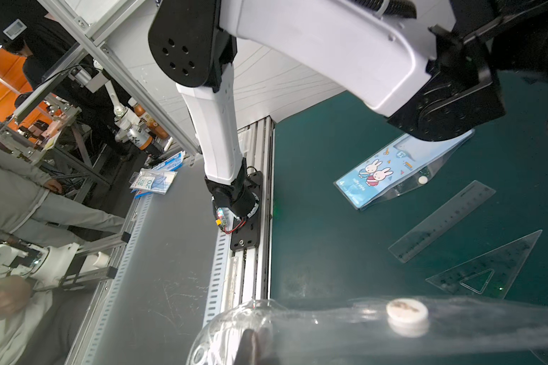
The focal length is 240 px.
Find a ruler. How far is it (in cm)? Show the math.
Location: (476, 192)
Endpoints: (395, 256), (485, 185)
Span in the image = sqrt((485 - 395)**2 + (256 - 185)**2) = 115 px
Real span ~ 16.4 cm
Distance from the camera = focal length * real span / span in the image = 240 * 16.4 / 115 = 34.2 cm
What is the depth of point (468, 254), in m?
0.325
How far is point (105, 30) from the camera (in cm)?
55.2
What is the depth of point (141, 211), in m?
0.839
